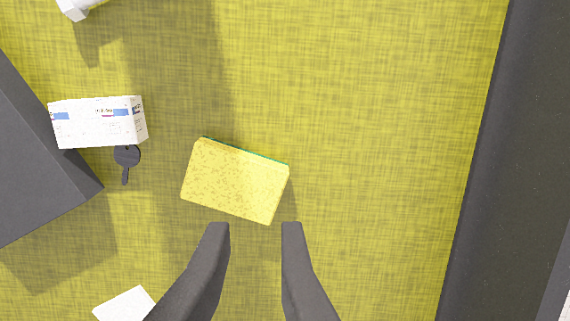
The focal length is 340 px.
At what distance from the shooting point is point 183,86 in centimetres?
33.4

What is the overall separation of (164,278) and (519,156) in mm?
394

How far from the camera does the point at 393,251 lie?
1.285 feet

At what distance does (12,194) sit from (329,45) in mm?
334

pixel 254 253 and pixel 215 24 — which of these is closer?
pixel 215 24

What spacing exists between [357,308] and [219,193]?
22.5 cm

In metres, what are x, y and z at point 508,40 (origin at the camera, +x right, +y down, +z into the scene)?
(0.224, -0.120, 0.342)

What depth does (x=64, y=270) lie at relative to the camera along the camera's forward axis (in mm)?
394

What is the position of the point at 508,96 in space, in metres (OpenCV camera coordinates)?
(0.221, -0.063, 0.337)

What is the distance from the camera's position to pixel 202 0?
312 mm

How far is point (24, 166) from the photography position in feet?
1.045

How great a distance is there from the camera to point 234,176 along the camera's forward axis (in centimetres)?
33.2

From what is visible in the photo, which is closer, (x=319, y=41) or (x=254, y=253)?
(x=319, y=41)

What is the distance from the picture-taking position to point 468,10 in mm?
316

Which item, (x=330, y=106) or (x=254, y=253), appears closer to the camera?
(x=330, y=106)

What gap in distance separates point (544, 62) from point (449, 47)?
0.078 meters

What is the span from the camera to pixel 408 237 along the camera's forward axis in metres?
0.387
